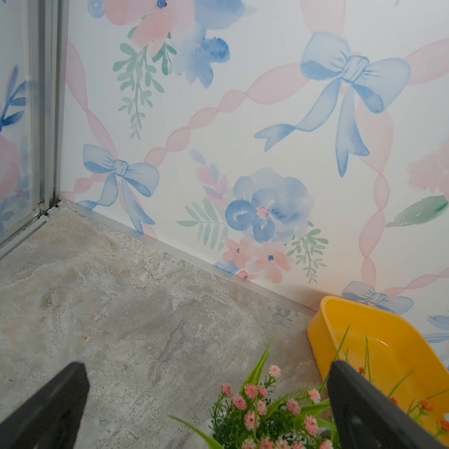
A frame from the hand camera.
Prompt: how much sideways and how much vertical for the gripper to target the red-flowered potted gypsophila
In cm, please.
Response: 3.1 centimetres right, then 9.2 centimetres down.

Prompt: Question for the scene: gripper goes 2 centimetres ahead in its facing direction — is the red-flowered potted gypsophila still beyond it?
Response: Yes.

